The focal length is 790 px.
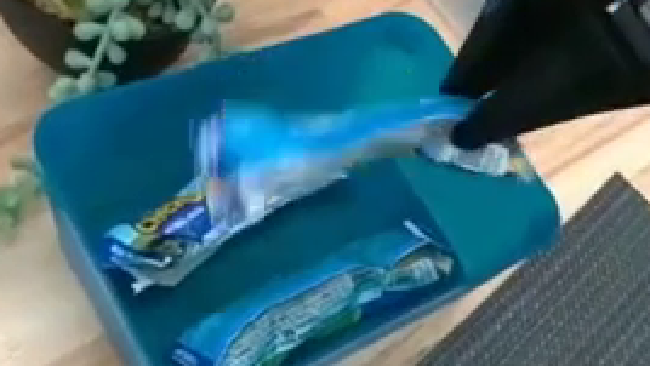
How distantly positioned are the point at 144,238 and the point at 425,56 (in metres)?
0.154

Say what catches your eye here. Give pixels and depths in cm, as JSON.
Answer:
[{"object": "shiny bright-blue bar", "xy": [297, 146], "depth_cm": 27.6}]

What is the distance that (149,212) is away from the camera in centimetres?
34.9

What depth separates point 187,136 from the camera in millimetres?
352

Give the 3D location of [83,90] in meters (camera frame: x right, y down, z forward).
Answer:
(-0.097, -0.036, 0.328)

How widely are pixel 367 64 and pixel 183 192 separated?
10.9 cm

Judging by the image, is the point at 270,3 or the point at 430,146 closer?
the point at 430,146

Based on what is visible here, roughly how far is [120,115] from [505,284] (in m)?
0.200

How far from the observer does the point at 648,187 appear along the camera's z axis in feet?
1.483

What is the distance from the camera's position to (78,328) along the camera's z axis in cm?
31.7

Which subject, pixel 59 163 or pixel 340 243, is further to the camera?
pixel 340 243

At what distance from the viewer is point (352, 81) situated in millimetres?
388

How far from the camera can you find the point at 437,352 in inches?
14.06

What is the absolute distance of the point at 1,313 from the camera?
312 mm

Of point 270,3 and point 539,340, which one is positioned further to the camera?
point 270,3

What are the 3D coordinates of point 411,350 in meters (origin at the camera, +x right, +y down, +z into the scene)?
(0.040, 0.077, 0.355)

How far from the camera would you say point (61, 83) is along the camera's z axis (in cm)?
32.8

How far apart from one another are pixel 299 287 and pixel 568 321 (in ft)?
0.484
